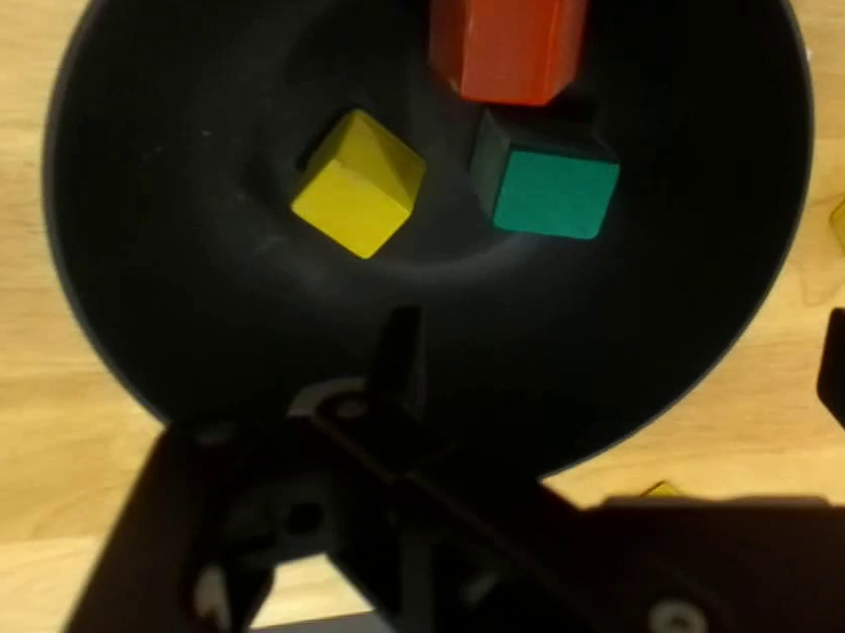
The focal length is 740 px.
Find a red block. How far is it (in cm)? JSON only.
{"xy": [508, 33], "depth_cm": 17.2}
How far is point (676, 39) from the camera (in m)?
0.19
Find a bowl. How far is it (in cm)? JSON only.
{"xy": [169, 157], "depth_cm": 18.0}
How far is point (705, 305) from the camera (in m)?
0.21
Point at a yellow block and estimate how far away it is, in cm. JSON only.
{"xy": [360, 191], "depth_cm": 19.7}
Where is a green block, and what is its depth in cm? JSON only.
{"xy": [554, 191], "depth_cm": 20.0}
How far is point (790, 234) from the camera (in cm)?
18.6
